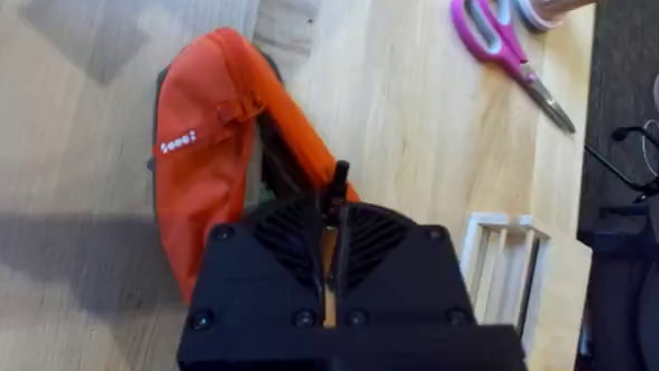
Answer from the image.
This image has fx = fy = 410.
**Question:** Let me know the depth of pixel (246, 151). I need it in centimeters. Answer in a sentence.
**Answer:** Along the camera's viewing axis, pixel (246, 151) is 21.5cm out.

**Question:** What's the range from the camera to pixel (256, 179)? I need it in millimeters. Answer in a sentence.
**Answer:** The range from the camera to pixel (256, 179) is 219mm.

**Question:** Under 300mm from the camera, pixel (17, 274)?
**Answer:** yes

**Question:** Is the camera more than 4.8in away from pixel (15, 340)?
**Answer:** yes

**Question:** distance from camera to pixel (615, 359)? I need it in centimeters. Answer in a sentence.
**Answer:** The camera is separated from pixel (615, 359) by 112.9cm.

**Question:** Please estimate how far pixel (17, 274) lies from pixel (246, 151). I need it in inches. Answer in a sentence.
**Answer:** The real-world distance between pixel (17, 274) and pixel (246, 151) is approximately 5.6in.

